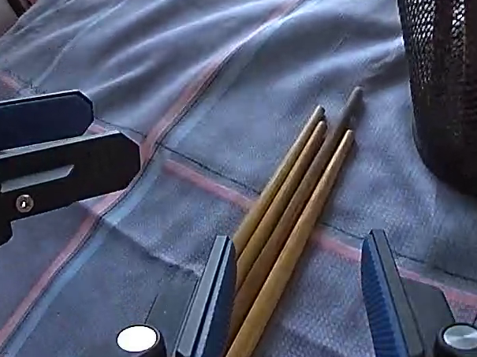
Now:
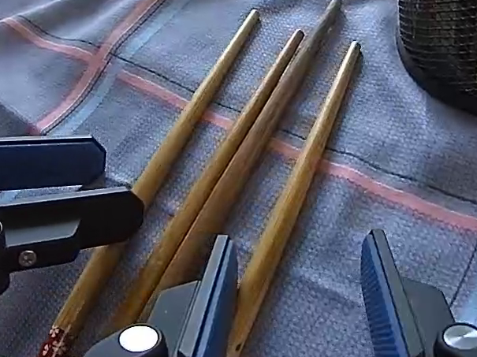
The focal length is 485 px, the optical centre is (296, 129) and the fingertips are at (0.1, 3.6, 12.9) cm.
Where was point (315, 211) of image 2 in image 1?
[338, 291]
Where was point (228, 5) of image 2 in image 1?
[260, 95]
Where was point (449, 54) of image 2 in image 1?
[455, 147]
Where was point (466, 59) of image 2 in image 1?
[471, 151]
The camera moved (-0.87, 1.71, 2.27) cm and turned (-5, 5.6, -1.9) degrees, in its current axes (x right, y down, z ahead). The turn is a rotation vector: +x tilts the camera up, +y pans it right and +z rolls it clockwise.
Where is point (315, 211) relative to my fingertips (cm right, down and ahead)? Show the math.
In image 1: (338, 291)
Lens distortion: too large to triangulate
Depth by eye ≈ 13.8 cm
Right of the camera = (x - centre x) · depth / focal length = (315 - 296) · 13.8 / 485 = 0.5 cm
Down from the camera = (y - centre y) · depth / focal length = (211 - 129) · 13.8 / 485 = 2.3 cm
From the fingertips = (right, down, depth) - fingertips = (0.5, 2.3, 13.8) - (0.1, 3.6, 12.9) = (0.4, -1.3, 0.9) cm
Would the fingertips close on that exact spot? maybe
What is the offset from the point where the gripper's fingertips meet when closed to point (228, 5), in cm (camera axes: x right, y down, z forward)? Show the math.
In image 1: (260, 95)
Lens distortion: too large to triangulate
Depth by eye ≈ 20.6 cm
Right of the camera ≈ -3.0 cm
Down from the camera ≈ -5.4 cm
From the fingertips = (right, down, depth) - fingertips = (-3.0, -5.4, 20.6) - (0.1, 3.6, 12.9) = (-3.1, -9.0, 7.7) cm
Would the fingertips close on that exact spot? no
